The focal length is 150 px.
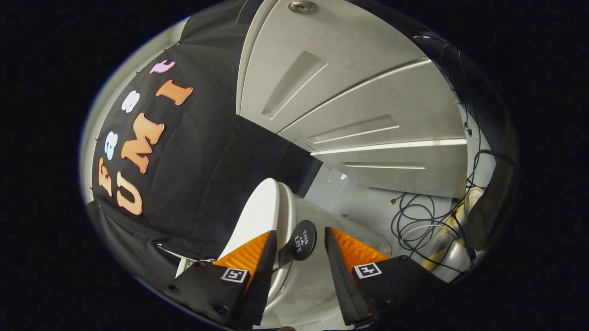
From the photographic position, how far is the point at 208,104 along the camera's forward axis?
26.22 inches

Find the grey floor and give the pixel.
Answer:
(354, 197)

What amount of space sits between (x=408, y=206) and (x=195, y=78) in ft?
4.026

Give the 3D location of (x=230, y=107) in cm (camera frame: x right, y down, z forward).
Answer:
(-39.4, -42.1, 73.2)

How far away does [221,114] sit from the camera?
714 mm

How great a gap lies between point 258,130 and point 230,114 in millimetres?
204

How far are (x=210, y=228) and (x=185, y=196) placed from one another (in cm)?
28.6

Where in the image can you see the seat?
[285,211]

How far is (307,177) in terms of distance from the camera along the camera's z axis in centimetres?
103.2

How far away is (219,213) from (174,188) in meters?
0.334

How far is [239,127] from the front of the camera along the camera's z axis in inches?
30.50

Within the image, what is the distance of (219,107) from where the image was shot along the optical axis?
700mm

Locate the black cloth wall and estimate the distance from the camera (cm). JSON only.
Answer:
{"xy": [198, 174], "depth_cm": 70.4}

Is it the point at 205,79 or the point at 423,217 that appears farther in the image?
the point at 205,79

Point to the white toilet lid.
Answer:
[257, 216]

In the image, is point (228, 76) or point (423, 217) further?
point (228, 76)

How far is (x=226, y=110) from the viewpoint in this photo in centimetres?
72.4

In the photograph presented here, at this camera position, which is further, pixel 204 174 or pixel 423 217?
pixel 204 174

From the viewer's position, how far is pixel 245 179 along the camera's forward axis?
2.781 feet

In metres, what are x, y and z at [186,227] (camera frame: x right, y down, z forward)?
(-0.712, 0.406, 0.687)

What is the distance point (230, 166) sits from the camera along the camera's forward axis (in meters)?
0.791
